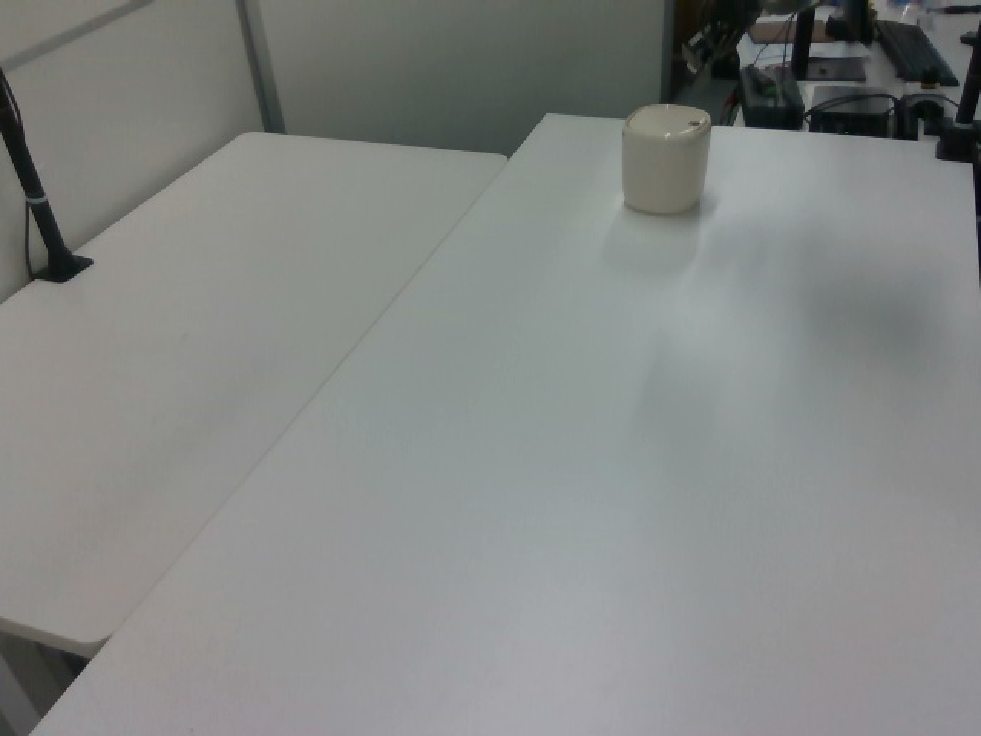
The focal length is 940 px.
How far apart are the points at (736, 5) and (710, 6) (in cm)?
4.0
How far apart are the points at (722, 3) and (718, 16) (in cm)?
1.8
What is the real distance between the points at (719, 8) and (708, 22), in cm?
2.6
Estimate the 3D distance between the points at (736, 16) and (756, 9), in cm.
2.6
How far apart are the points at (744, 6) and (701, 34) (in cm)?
6.9
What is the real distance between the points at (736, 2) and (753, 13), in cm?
3.0
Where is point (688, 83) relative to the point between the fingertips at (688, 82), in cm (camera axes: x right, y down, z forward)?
-0.3, 0.7, -1.4
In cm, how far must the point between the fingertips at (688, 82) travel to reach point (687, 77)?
1.8
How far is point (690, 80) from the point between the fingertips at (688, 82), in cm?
2.0
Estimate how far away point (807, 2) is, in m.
1.052
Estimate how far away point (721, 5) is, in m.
1.233
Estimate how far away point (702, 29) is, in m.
1.271
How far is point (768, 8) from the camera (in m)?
1.088
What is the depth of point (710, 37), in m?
1.268
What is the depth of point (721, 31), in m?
1.275
